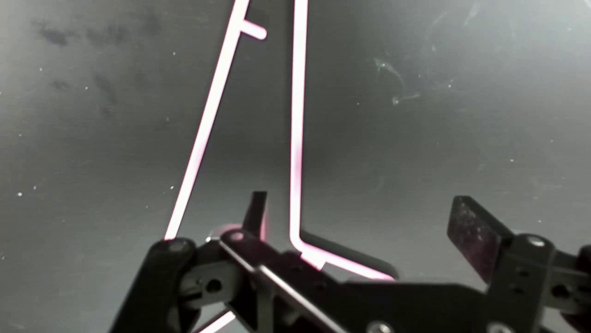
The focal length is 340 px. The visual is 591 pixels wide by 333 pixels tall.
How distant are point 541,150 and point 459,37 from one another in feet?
0.32

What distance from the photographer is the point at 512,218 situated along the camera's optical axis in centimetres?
24.6

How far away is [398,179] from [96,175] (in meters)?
0.22

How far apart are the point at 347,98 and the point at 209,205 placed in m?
0.13

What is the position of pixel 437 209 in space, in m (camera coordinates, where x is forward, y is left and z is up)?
(0.246, -0.101, -0.030)

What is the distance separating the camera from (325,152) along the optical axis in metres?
0.23

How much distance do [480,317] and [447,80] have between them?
0.17 meters

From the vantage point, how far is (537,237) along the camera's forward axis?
11.8cm

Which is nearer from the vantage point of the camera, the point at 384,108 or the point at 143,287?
the point at 143,287

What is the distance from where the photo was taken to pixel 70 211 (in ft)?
0.87

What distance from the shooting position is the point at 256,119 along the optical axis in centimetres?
22.3

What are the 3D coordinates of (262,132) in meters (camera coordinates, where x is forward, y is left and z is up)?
(0.227, 0.023, 0.024)

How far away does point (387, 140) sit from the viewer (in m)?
0.23

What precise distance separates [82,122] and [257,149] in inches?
4.75

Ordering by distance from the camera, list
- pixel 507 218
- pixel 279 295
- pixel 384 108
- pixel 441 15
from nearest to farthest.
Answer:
pixel 279 295 → pixel 441 15 → pixel 384 108 → pixel 507 218

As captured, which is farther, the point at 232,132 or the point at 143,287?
the point at 232,132

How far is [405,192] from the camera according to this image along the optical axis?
0.24 meters

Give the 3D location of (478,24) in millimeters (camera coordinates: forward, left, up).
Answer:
(191, -102, 81)

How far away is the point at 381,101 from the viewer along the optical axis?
21.4 cm

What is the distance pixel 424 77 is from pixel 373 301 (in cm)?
16.2

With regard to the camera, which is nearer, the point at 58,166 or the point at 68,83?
the point at 68,83

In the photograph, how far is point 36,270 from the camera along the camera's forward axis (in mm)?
295

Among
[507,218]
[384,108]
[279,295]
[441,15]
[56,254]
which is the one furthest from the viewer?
[56,254]
